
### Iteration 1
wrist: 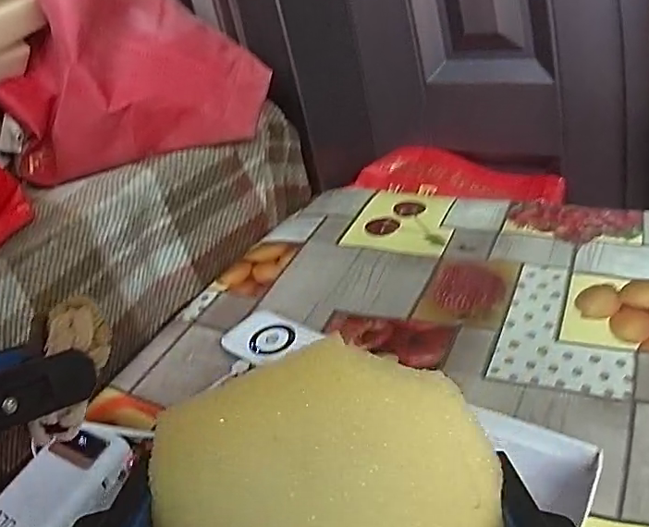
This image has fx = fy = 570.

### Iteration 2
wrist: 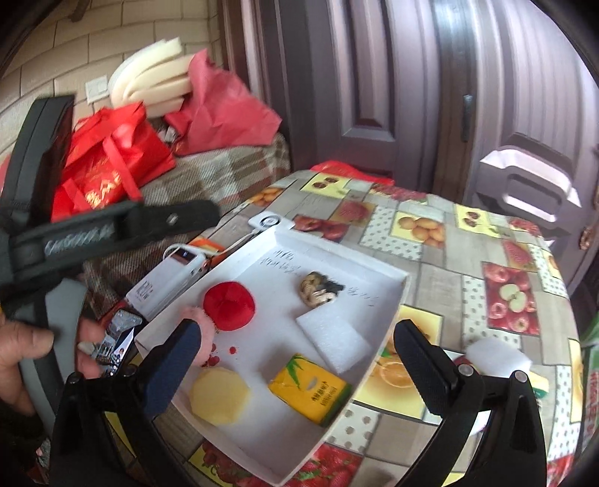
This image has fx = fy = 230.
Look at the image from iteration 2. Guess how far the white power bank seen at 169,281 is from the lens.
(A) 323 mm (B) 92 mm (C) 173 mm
(A)
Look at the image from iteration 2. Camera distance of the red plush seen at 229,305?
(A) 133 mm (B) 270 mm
(B)
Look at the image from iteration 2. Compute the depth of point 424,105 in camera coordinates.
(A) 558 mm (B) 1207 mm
(A)
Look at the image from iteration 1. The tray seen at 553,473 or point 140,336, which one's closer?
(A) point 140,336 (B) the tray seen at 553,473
(B)
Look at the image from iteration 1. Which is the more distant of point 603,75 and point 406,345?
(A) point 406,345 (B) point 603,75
(B)
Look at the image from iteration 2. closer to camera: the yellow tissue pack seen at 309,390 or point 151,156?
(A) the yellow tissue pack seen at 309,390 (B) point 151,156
(A)
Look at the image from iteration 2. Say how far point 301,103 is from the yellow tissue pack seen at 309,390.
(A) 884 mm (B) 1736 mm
(A)
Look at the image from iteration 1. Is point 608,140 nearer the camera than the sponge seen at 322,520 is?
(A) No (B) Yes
(A)
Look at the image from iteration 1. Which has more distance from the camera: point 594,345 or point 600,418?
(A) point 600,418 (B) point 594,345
(B)
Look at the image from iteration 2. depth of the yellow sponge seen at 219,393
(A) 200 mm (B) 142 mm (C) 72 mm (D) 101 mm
(A)
